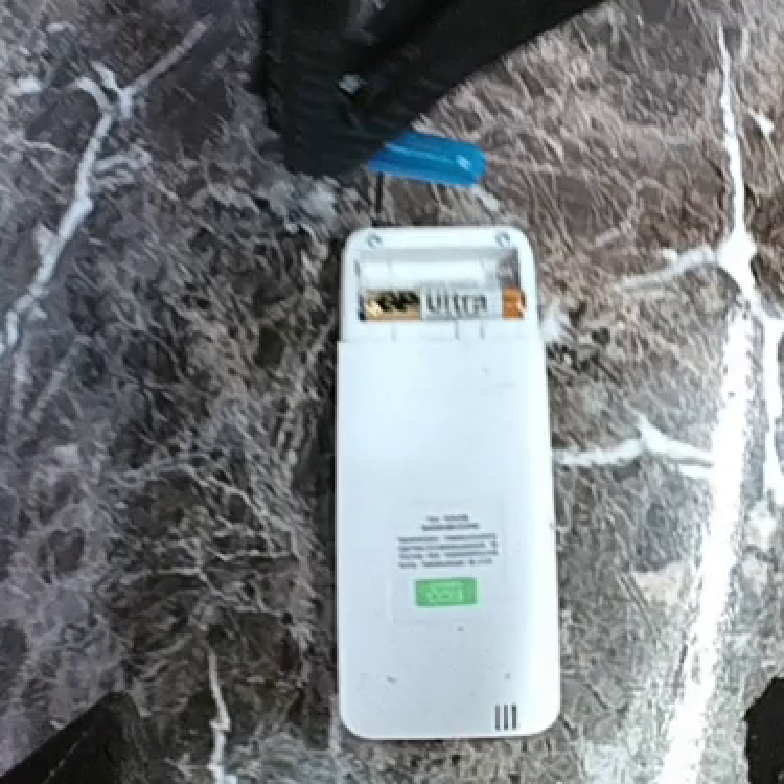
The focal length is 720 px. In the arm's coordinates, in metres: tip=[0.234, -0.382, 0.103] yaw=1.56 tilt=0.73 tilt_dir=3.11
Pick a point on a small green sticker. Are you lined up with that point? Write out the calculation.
Small green sticker: pixel (431, 590)
Where the gripper would land if lowered straight down: (444, 677)
Offset right in the image ≈ -0.003 m
Offset up in the image ≈ 0.021 m
Image right, in the arm's axes = (cos(yaw), sin(yaw)) = (cos(1.56), sin(1.56)) = (0.011, 1.000)
Image up, in the arm's axes = (-sin(yaw), cos(yaw)) = (-1.000, 0.011)
Move = offset right × image right + offset up × image up = -0.003 × (0.011, 1.000) + 0.021 × (-1.000, 0.011) = (-0.021, -0.003) m
Target = tip + move = (0.234, -0.382) + (-0.021, -0.003) = (0.213, -0.385) m
Distance to move = √((-0.021)² + (-0.003)²) = 0.021 m
Lined up (within 0.02 m)? 0.021 ≥ 0.02, so no
